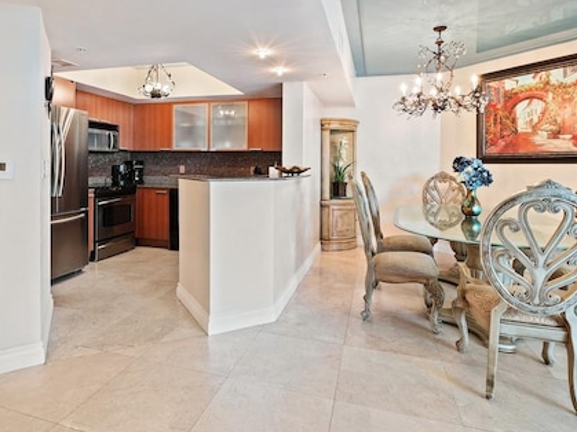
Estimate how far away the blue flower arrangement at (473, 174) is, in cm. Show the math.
Edge pixels: (459, 155), (483, 187)
Actual span ≈ 30.8 cm
Span in pixels = √((483 - 459)² + (187 - 155)²) = 40 px
Focal length ≈ 360 px
Depth = focal length · actual span / span in pixels = 360 · 30.8 / 40 = 277.2 cm
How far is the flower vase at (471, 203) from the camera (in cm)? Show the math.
Edge pixels: (470, 189), (470, 217)
Actual span ≈ 21.8 cm
Span in pixels = 217 - 189 = 28 px
Depth = focal length · actual span / span in pixels = 360 · 21.8 / 28 = 280.3 cm
